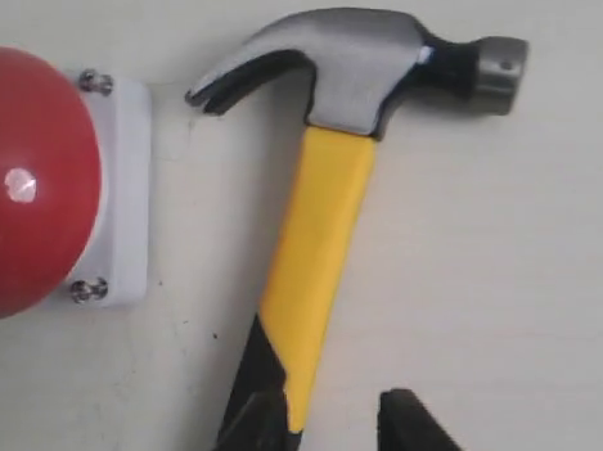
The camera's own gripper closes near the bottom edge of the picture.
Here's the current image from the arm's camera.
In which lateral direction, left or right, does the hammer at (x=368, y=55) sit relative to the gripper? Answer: right
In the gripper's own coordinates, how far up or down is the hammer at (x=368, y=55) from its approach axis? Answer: 6.5 cm up
